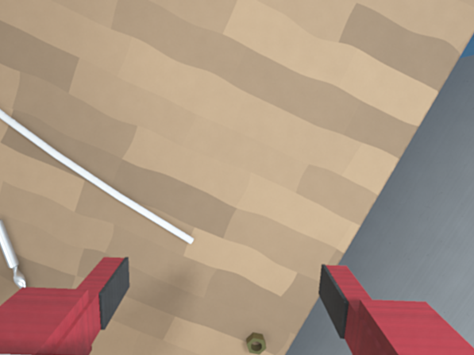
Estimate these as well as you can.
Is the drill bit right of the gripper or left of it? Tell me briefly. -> Left, as far as I can tell.
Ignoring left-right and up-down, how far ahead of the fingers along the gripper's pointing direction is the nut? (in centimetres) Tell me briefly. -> 10.6 centimetres ahead.
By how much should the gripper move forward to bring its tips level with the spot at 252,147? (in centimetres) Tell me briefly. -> That'd be 10.7 centimetres.
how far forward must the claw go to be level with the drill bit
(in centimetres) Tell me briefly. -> About 10.5 centimetres along the axis.
